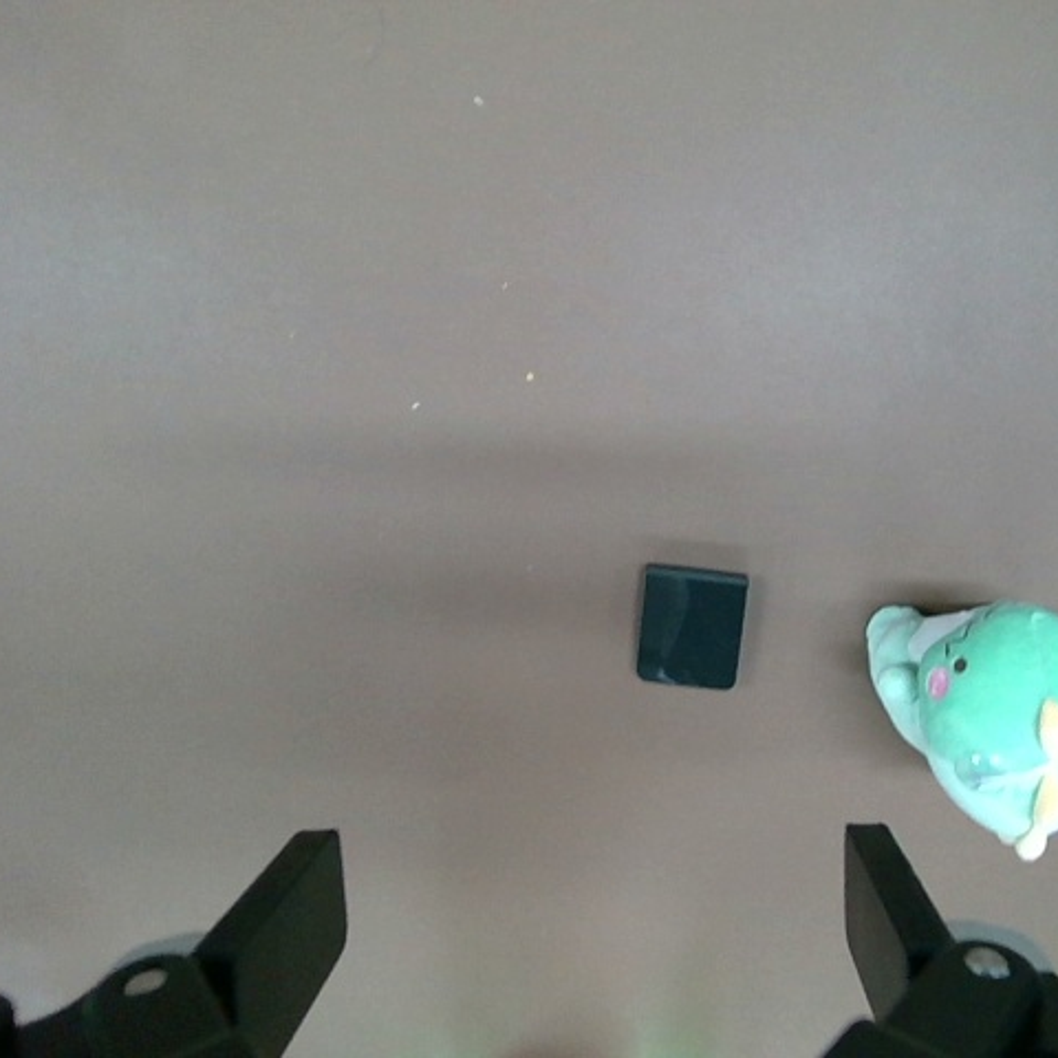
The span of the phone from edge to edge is 7 cm.
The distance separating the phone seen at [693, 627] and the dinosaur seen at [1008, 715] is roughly 23 cm.
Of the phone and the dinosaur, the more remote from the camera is the phone.
